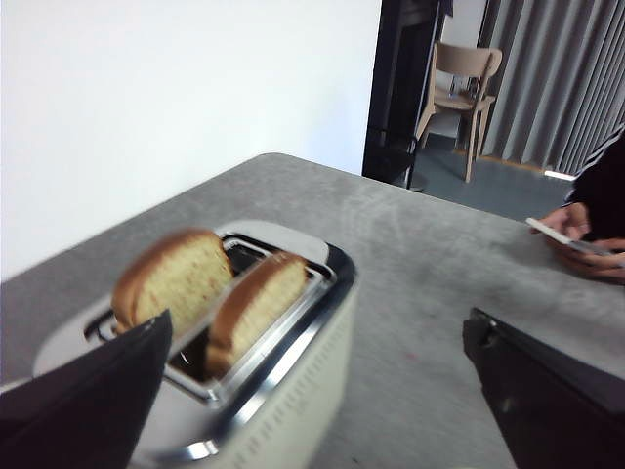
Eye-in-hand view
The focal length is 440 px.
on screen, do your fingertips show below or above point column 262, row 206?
below
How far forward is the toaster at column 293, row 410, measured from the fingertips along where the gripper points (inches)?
6.1 in
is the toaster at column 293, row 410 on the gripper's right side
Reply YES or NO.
NO
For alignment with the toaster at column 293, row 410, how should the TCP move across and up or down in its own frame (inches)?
0.8 in to the left, 6.8 in down
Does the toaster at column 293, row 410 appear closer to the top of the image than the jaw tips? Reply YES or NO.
NO
